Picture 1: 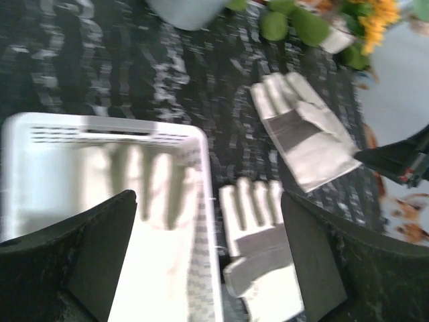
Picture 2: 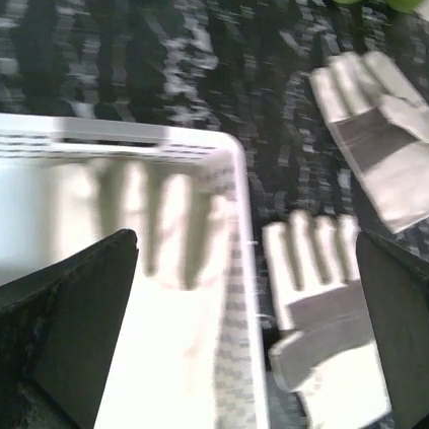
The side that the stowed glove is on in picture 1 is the right.
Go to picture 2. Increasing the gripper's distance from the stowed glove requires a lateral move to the left.
